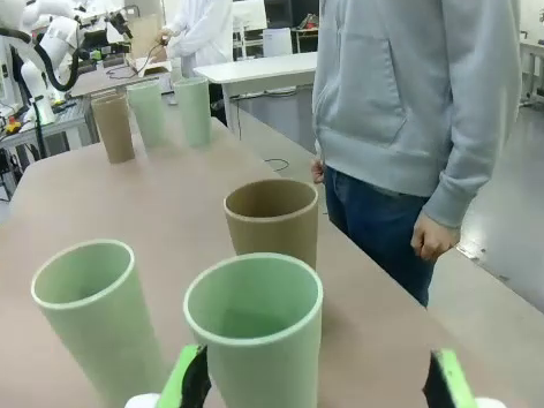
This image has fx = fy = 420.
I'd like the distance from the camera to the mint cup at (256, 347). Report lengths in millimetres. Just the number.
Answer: 219
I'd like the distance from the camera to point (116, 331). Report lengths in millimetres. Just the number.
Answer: 282
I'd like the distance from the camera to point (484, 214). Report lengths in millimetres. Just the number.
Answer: 2274
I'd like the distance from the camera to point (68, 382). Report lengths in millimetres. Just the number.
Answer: 393
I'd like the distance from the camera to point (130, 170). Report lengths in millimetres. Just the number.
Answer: 949
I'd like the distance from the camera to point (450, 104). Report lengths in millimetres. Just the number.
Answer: 647
